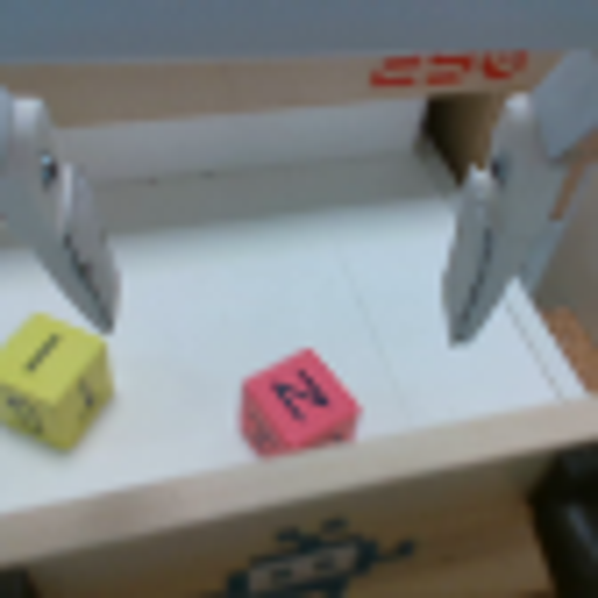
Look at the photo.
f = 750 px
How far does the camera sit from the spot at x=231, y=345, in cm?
34.6 cm
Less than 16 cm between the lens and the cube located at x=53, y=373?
nope
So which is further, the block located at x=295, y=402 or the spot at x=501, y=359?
the spot at x=501, y=359
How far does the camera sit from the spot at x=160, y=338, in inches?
13.6 in
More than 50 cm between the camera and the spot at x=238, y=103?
nope
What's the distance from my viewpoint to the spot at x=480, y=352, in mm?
356 mm
